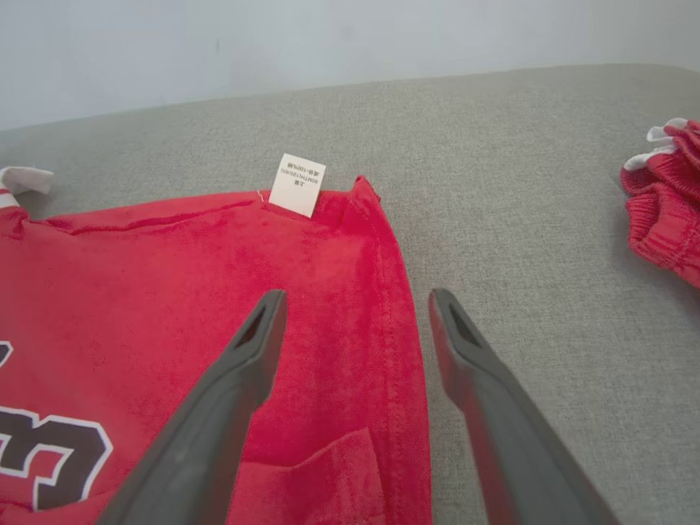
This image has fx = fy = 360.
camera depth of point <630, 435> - 13.5cm
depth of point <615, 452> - 13.3cm
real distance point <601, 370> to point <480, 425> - 11.6cm
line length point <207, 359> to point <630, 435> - 18.4cm
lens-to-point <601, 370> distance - 14.9cm
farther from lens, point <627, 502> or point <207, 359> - Point <207, 359>
